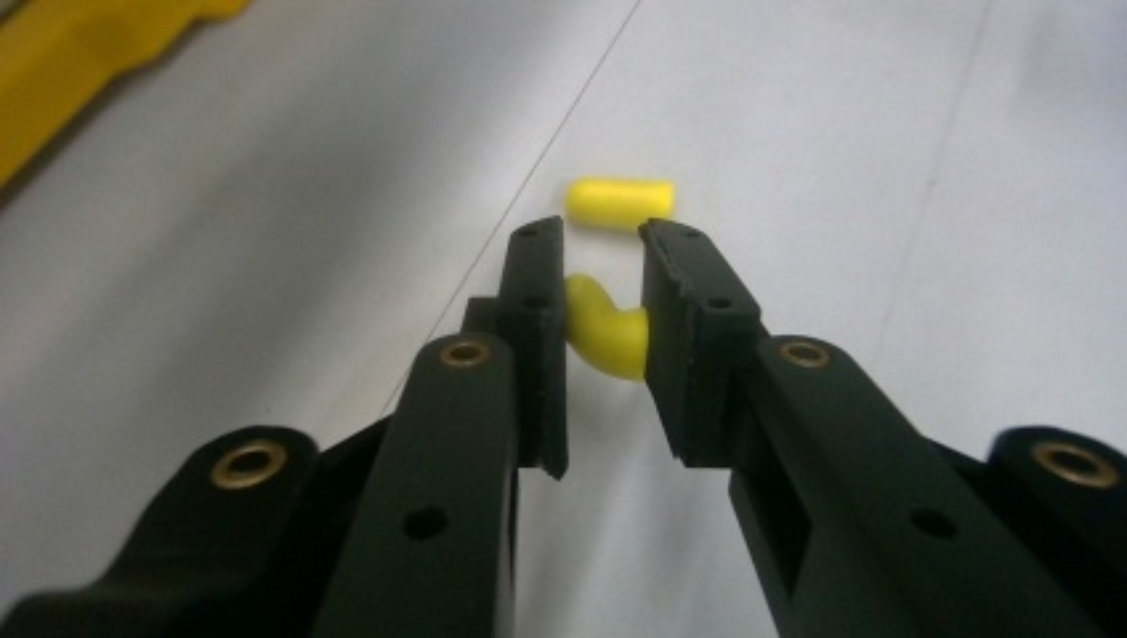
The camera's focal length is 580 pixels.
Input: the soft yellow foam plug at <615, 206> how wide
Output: Maybe 1.1 centimetres.
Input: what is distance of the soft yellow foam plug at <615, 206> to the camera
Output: Maybe 13.1 centimetres.
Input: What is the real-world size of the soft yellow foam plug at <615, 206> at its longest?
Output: It's about 2.4 centimetres long.
